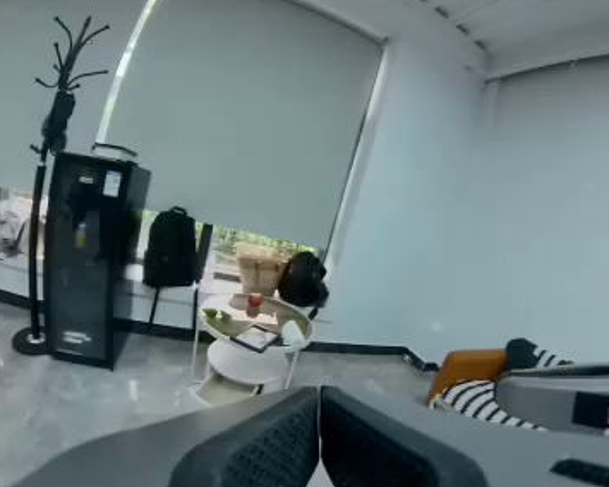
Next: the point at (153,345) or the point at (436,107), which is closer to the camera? the point at (153,345)
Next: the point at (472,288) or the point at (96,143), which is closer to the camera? the point at (96,143)
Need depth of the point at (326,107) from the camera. ~1.90 m
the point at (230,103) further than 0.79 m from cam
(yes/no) yes
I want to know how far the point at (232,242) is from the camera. ~1.94 m
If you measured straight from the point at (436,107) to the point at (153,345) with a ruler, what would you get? ~2.83 m
